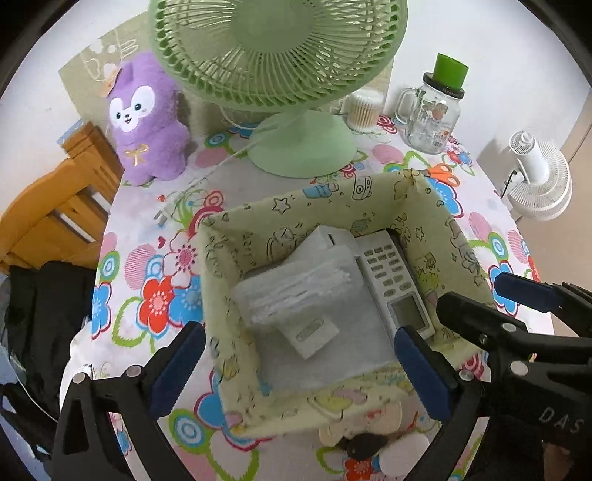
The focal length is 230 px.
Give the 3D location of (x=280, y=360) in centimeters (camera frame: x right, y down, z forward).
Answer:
(-1.6, 9.4, 19.4)

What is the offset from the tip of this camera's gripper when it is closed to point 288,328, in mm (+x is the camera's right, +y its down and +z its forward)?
(-8, 23, 51)

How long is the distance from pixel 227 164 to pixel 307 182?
13.1cm

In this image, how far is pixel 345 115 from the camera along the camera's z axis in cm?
36.3

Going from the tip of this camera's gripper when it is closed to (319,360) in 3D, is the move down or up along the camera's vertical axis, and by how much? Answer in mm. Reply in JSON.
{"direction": "down", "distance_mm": 59}

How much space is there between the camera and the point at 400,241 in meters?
0.230

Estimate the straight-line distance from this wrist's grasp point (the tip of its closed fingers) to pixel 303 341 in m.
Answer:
0.058

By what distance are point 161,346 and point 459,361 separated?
275 mm

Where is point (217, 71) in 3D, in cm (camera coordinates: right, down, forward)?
(-6.6, -15.3, 13.0)

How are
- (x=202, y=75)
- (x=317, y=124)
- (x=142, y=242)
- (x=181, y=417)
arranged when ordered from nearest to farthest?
(x=202, y=75)
(x=181, y=417)
(x=142, y=242)
(x=317, y=124)

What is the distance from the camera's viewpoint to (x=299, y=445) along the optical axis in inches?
6.41

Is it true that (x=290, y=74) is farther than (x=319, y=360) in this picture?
No

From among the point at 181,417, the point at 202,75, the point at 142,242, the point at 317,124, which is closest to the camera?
the point at 202,75

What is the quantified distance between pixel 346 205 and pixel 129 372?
179 mm

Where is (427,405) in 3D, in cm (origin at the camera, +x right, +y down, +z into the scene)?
(5.1, 5.7, 6.4)

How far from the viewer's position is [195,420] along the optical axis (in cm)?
17.2

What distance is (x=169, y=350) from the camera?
0.078 m

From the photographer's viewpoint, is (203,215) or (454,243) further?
(203,215)

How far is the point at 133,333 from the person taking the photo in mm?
210

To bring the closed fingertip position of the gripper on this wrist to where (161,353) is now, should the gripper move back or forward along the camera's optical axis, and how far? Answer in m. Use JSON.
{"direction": "back", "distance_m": 0.055}

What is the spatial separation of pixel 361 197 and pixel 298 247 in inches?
2.70

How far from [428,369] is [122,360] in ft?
0.995

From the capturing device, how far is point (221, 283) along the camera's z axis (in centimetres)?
14.9

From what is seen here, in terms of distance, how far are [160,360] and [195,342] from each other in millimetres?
24

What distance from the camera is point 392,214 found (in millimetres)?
208

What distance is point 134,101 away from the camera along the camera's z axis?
0.648 ft
